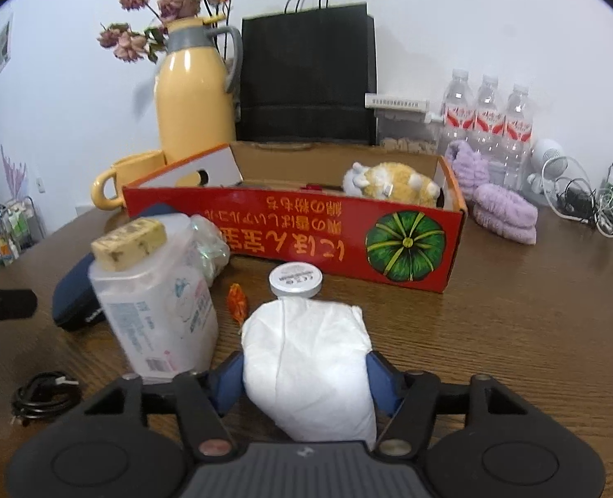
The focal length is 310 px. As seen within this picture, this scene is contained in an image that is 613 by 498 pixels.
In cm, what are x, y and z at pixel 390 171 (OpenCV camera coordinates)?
(7.7, -7.2, 27.0)

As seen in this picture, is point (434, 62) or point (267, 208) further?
point (434, 62)

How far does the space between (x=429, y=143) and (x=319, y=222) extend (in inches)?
13.60

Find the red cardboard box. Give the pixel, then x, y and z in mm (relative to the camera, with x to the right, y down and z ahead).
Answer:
(306,244), at (0, -4, 244)

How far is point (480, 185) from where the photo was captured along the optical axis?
352 mm

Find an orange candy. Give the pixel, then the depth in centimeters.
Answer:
[238,299], 20.5 centimeters

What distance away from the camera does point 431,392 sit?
7.6cm

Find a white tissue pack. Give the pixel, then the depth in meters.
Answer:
(306, 351), 0.117 meters

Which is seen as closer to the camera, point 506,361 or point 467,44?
point 506,361

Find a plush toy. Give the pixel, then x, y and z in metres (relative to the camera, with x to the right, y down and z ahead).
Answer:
(393, 184), at (0.077, -0.059, 0.265)

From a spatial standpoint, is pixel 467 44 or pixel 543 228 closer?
pixel 543 228

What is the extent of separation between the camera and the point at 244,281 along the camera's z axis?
0.245 m

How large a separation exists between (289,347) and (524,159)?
61.1 centimetres

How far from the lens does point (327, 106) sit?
509mm

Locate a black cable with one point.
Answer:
(43, 396)

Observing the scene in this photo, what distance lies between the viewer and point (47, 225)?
1252mm

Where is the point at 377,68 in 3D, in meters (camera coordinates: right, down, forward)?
(0.144, -0.378, 0.542)

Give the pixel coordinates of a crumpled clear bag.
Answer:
(207, 248)

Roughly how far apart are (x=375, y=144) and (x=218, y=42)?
375 millimetres

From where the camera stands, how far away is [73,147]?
92.7cm

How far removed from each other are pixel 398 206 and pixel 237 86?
0.497 metres

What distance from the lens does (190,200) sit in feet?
0.849

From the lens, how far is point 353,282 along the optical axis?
0.240 meters
